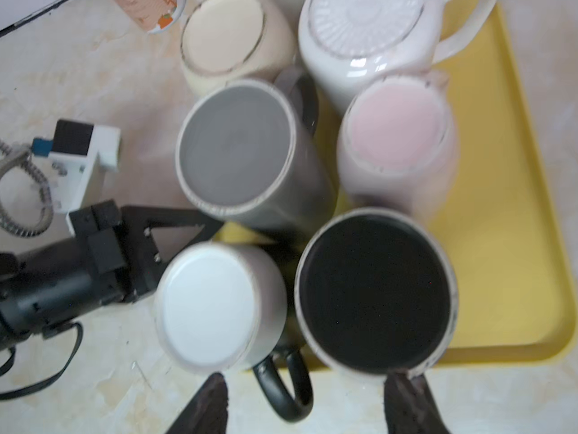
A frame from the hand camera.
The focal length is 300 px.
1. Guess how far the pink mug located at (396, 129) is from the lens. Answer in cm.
15.1
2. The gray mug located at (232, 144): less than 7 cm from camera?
No.
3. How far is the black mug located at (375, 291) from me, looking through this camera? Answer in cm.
14.6
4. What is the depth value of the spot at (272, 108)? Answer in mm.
165
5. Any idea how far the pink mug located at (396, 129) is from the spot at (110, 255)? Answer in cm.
19.9
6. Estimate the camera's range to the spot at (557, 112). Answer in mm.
217
